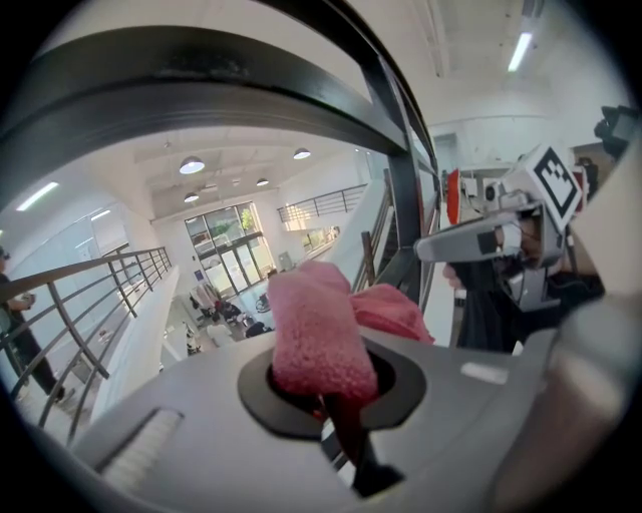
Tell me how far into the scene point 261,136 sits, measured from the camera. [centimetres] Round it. 380 centimeters
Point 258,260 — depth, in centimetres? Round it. 721 centimeters
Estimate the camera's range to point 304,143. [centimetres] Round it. 456 centimeters
